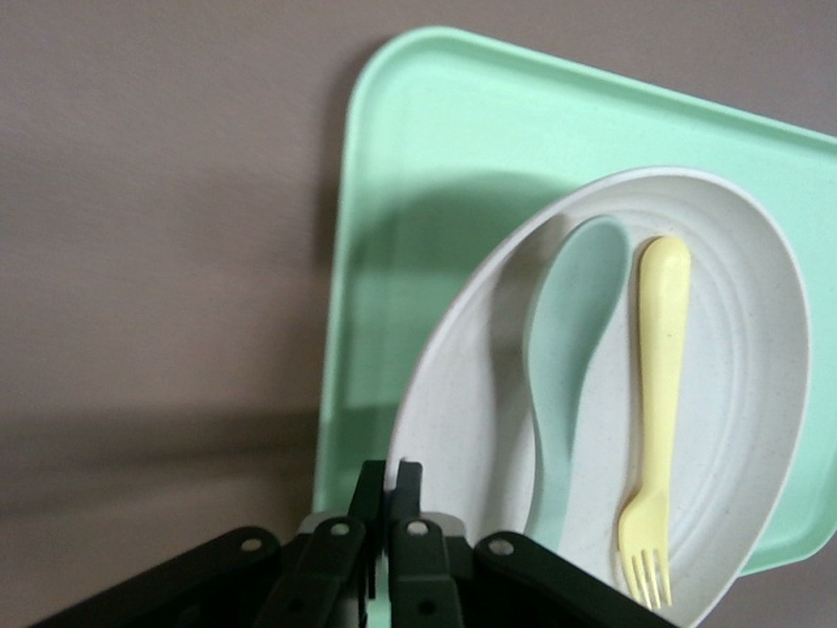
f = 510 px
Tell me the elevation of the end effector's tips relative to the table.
4.3 centimetres
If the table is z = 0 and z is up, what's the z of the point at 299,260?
0.0 centimetres
